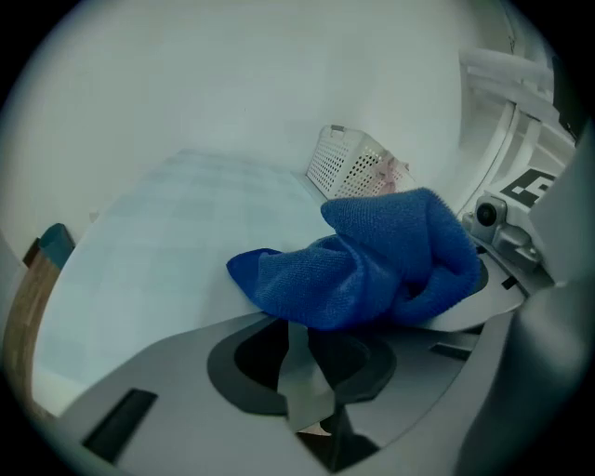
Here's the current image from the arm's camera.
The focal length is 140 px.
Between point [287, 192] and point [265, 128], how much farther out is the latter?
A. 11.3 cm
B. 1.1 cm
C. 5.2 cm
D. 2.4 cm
C
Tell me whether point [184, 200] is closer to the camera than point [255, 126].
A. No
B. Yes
B
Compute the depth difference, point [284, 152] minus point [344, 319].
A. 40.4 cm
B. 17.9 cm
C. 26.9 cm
A
